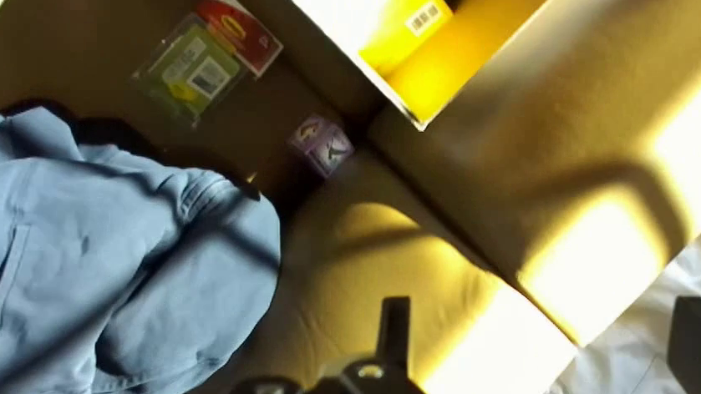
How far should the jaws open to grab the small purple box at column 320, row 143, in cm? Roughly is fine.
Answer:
My estimate is 8cm.
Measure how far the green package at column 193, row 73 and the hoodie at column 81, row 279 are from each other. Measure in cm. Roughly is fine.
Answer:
31cm
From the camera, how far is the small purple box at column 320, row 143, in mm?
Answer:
Looks like 899mm.
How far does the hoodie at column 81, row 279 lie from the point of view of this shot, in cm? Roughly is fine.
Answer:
Its depth is about 68cm.
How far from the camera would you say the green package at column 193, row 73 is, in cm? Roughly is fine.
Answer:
82cm or so.
